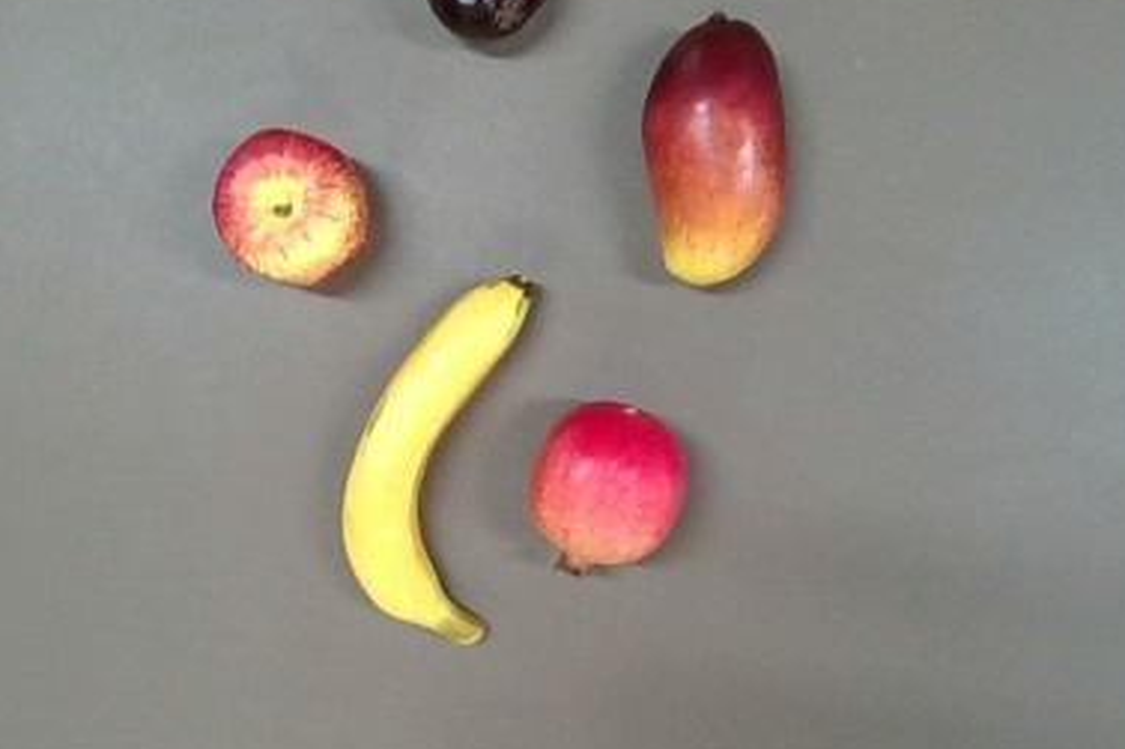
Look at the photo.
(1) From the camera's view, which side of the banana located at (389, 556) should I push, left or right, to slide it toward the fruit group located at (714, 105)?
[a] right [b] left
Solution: [b]
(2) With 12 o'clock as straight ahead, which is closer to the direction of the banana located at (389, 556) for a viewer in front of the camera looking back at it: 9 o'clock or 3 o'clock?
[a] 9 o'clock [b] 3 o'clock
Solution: [b]
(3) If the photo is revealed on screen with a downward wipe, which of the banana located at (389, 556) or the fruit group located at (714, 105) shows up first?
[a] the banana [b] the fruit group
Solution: [b]
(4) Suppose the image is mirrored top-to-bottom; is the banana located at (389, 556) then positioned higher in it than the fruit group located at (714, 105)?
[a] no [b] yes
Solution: [b]
